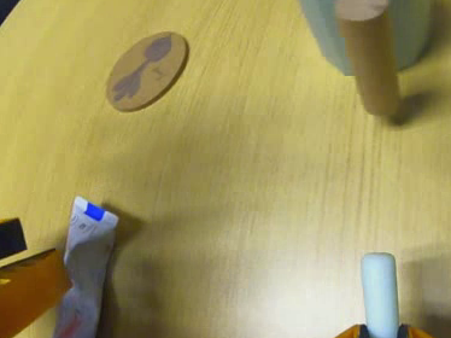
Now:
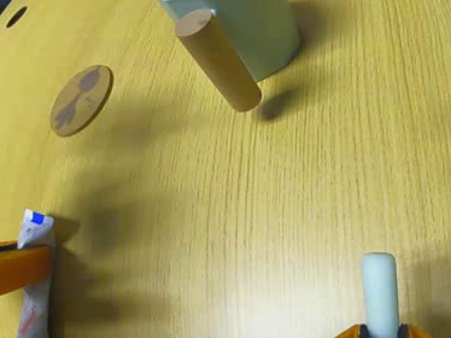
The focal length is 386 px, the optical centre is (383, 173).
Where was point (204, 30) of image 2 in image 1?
[378, 17]
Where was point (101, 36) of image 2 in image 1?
[172, 2]
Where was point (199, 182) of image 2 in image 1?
[307, 188]
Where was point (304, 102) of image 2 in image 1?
[439, 110]
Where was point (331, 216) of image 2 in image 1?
out of view
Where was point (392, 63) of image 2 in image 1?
out of view
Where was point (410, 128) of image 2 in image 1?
out of view
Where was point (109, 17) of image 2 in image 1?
out of view
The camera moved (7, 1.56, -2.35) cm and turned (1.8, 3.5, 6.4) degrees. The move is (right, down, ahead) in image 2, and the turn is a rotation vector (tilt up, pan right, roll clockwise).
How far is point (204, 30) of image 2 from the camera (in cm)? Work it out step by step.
In image 1: (378, 17)
Lens distortion: too large to triangulate
Depth: about 16.9 cm
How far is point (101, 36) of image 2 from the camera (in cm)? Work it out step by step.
In image 1: (172, 2)
Lens distortion: too large to triangulate
Depth: about 33.0 cm
